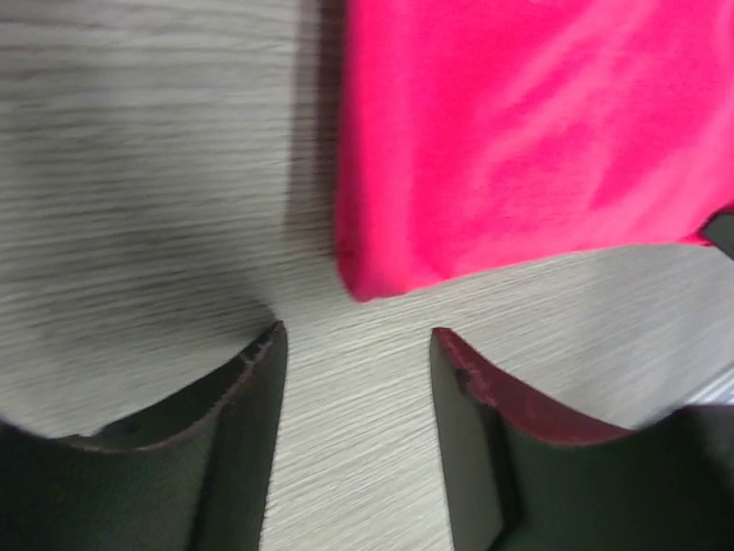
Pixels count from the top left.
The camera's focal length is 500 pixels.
Operator: Check whether the camera can see a crimson-red t-shirt.
Robot: yes
